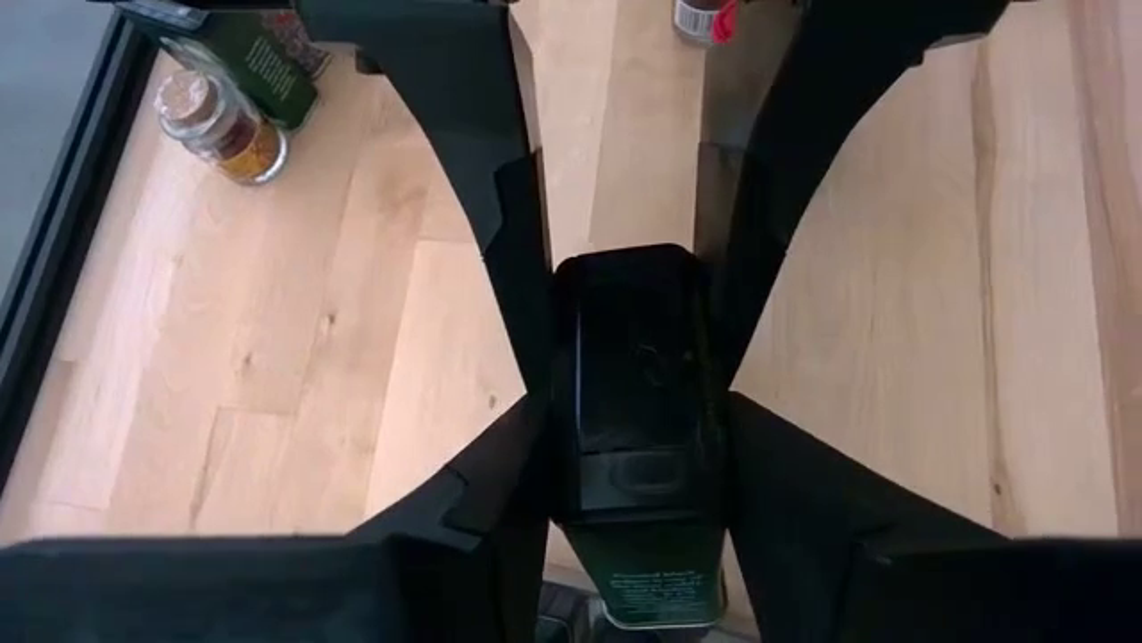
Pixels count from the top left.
Tell me how wide the small jar at (211, 118) is.
Approximately 39mm.
Give me the depth of the small jar at (211, 118).
Approximately 292mm.
